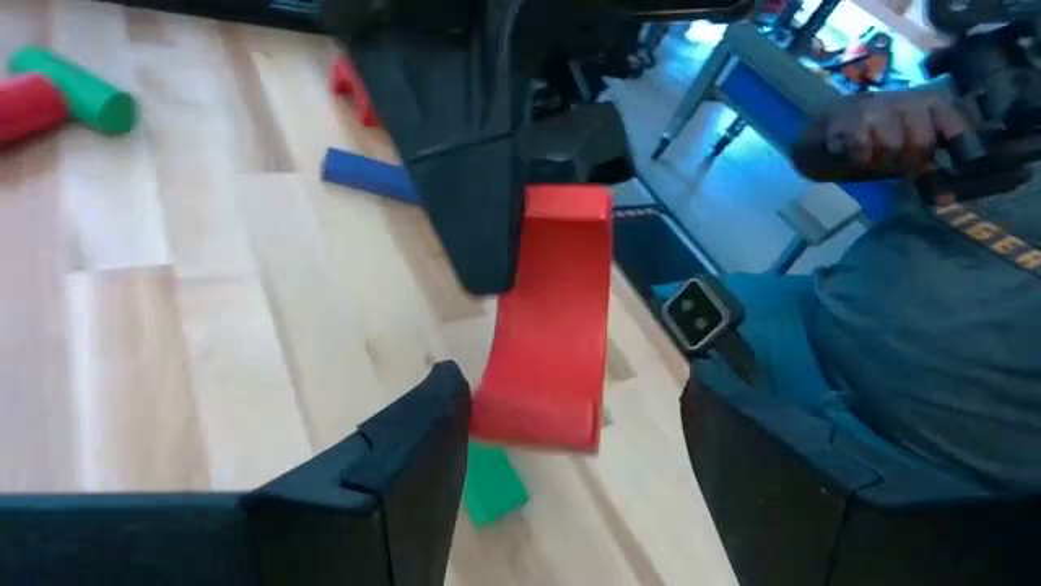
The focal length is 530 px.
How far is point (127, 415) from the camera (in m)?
0.235
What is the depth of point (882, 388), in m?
0.750
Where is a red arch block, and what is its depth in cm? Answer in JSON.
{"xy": [540, 391], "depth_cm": 11.5}
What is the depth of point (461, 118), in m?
0.124
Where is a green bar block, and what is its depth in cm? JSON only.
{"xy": [103, 106], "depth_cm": 31.7}
